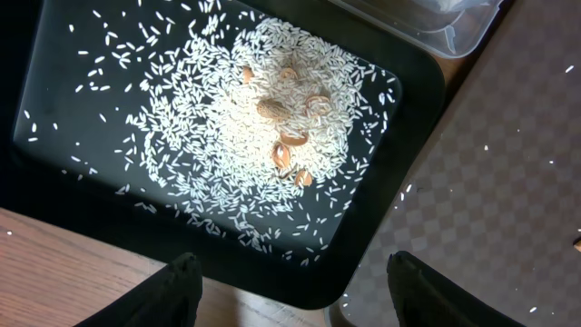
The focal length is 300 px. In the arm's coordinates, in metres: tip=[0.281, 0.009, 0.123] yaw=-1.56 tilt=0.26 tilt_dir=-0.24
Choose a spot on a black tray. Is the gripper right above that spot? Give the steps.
Black tray: pixel (39, 196)
Going straight down, the gripper lands at: (280, 174)
Error right in the picture ≈ -0.162 m
Error up in the picture ≈ -0.010 m
Picture right, in the arm's axes = (cos(yaw), sin(yaw)) = (cos(-1.56), sin(-1.56)) = (0.011, -1.000)
Picture up, in the arm's axes = (-sin(yaw), cos(yaw)) = (1.000, 0.011)
Move = error right × picture right + error up × picture up = -0.162 × (0.011, -1.000) + (-0.010) × (1.000, 0.011) = (-0.012, 0.162) m
New position = tip + move = (0.281, 0.009) + (-0.012, 0.162) = (0.269, 0.171) m
Length of the move = √((-0.012)² + 0.162²) = 0.162 m
Lined up (within 0.02 m)? 0.162 ≥ 0.02, so no
